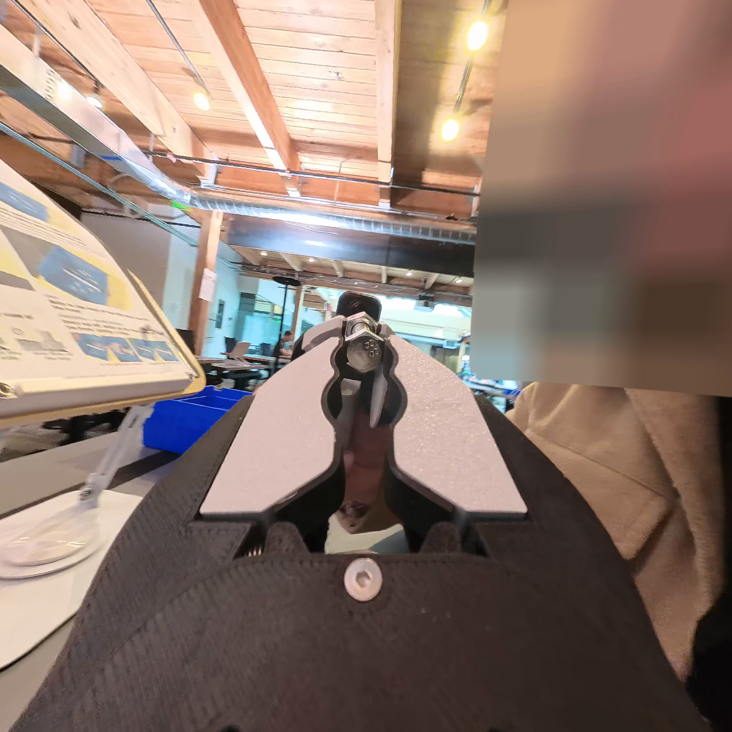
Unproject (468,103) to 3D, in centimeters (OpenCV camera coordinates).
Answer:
(94.1, -240.0, 281.2)

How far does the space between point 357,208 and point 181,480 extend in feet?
14.144

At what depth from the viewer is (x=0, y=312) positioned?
24.7 cm

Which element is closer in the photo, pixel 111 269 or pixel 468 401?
pixel 468 401

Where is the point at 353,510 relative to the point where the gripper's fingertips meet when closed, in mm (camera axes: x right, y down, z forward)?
(-10, 123, 97)

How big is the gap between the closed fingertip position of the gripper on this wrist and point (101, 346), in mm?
321

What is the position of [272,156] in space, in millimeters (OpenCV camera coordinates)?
(-1038, -2336, 3419)

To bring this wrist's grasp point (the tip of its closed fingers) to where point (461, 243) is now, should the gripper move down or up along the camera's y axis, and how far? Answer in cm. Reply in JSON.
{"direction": "up", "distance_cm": 168.8}

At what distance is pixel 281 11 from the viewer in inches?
89.84

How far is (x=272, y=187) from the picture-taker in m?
4.263

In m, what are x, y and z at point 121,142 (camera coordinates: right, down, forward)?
(-2.478, -2.265, 3.111)

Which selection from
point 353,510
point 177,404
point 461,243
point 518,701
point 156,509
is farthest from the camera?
point 461,243

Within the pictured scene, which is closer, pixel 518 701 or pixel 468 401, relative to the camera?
pixel 518 701

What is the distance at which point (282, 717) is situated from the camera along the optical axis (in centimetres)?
3.7

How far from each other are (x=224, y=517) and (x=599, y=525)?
0.245 feet

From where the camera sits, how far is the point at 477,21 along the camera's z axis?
205.4 cm

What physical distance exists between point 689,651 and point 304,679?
29.1cm

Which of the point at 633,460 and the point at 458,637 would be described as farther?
the point at 633,460

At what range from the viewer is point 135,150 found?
3.297 metres

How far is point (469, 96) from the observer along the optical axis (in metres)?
2.730

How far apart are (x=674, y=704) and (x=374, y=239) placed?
4846 millimetres

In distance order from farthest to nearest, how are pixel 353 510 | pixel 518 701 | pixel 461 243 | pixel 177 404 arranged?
pixel 461 243 → pixel 177 404 → pixel 353 510 → pixel 518 701

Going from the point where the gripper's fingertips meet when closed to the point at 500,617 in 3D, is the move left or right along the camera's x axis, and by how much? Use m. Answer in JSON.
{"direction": "right", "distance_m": 0.020}

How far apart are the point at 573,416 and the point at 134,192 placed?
19.675 ft

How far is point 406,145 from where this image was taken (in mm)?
3451

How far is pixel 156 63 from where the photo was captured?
2900 millimetres

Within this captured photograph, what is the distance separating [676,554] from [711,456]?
2.85 inches
